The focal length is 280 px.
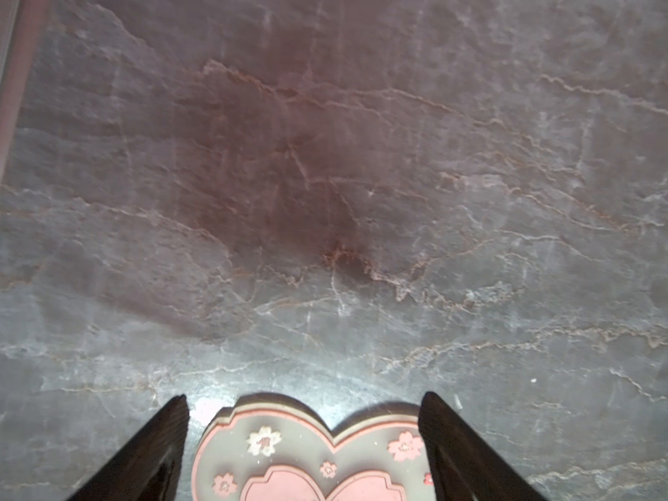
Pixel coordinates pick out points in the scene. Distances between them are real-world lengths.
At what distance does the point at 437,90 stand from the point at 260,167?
74 millimetres

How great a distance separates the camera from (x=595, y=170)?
0.132 metres

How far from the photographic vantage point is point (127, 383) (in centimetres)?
10.9

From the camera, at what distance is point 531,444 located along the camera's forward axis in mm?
149

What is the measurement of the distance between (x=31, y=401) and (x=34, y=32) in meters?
0.132

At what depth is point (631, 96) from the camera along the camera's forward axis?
0.426ft

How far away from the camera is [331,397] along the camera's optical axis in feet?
0.412

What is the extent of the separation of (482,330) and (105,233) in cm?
16.2

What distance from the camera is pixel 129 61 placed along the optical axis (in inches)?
3.68

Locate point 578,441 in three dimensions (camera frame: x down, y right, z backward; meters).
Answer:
(0.087, 0.118, -0.153)

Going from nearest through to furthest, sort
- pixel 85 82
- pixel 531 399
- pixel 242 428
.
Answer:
pixel 85 82 → pixel 242 428 → pixel 531 399

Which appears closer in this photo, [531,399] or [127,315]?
[127,315]

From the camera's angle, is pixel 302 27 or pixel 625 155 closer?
pixel 302 27

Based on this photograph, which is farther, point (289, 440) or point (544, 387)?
point (544, 387)

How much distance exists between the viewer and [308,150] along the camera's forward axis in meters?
0.109

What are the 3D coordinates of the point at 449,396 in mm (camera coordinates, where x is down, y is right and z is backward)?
(62, 52, -137)

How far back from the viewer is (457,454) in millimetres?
77

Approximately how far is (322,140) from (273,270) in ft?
0.169

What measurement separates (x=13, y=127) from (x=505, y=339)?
0.213m

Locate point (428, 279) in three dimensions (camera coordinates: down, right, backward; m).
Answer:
(0.011, 0.039, -0.126)

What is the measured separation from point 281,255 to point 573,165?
0.417 feet

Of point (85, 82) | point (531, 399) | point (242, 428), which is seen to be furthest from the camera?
point (531, 399)

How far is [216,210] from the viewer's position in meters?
0.106
